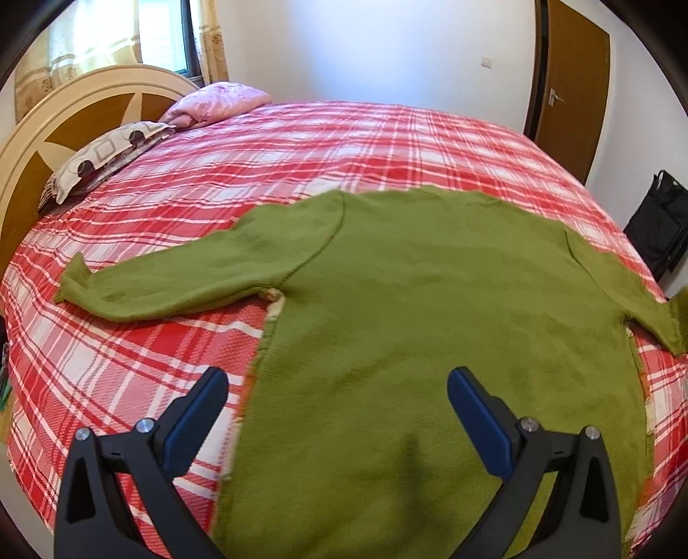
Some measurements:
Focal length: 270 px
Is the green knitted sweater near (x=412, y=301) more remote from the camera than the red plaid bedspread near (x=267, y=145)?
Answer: No
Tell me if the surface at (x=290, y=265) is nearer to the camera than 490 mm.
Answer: Yes
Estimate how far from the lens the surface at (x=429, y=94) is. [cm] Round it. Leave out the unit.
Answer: 155
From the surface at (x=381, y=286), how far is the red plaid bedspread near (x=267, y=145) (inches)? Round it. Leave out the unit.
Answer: 20
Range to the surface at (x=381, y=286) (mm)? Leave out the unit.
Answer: 213
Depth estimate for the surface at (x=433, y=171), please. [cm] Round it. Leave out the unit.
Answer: 39
